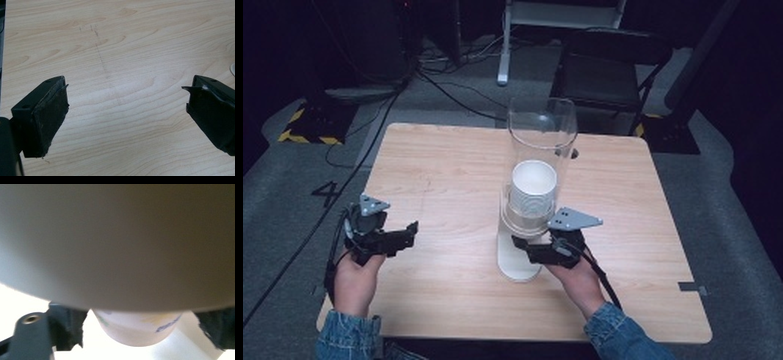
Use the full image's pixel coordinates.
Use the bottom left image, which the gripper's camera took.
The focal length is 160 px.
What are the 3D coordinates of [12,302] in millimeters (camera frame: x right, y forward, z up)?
(-156, 244, -45)

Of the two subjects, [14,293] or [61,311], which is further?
[14,293]

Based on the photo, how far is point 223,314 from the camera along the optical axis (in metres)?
0.067

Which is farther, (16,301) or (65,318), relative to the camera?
(16,301)

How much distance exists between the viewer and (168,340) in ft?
0.603

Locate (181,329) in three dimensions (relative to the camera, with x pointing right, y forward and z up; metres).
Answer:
(0.079, 0.193, -0.071)

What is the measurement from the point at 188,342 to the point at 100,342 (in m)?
0.102

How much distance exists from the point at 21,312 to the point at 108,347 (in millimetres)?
136

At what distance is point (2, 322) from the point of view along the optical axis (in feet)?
0.722

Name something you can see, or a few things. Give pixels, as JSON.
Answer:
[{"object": "lowest cup", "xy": [136, 328]}]

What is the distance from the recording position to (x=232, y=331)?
0.069m

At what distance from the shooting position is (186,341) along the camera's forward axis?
7.12 inches

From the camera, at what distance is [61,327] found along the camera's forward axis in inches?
2.83

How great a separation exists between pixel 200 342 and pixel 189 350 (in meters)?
0.017

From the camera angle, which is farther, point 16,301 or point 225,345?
point 16,301

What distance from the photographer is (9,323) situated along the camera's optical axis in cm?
21.9

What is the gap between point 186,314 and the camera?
0.207 metres
